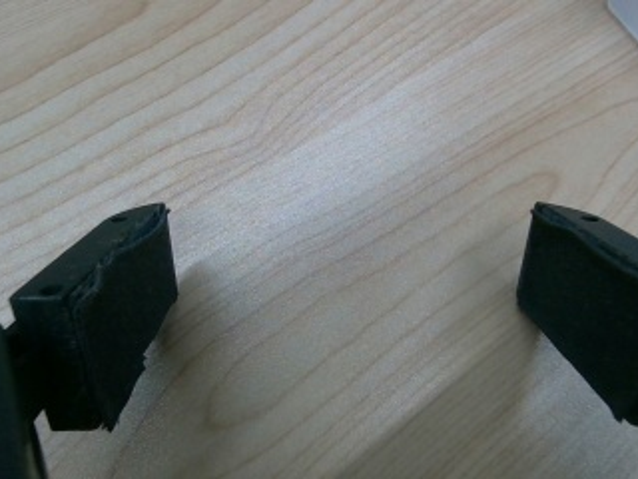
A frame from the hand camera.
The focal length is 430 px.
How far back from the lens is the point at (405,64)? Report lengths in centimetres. 13.0 cm.
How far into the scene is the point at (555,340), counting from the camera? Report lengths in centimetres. 8.3 cm.
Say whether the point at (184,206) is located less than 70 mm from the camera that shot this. No.
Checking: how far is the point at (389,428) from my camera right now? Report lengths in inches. 3.6 in.
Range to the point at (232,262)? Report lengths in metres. 0.104 m.
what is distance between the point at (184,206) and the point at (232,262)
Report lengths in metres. 0.020 m.
